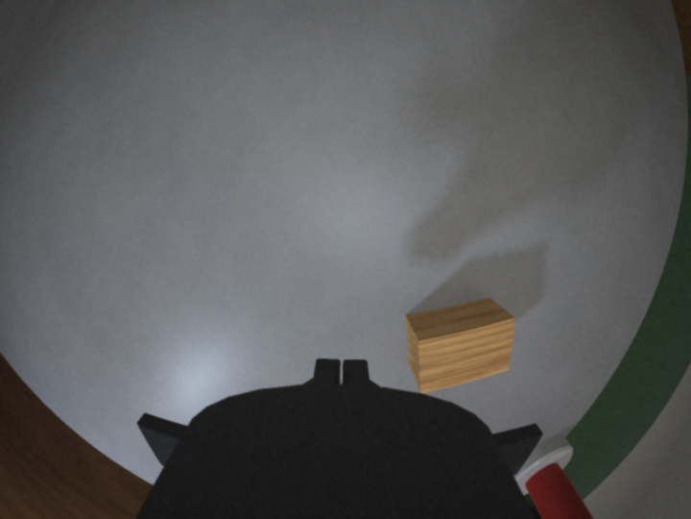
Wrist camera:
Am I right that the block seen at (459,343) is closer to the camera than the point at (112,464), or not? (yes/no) yes
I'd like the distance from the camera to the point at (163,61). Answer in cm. 11.0
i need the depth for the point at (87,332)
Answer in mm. 152
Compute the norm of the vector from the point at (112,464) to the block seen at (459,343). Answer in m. 0.596
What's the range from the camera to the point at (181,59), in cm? 11.1
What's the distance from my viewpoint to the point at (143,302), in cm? 14.5
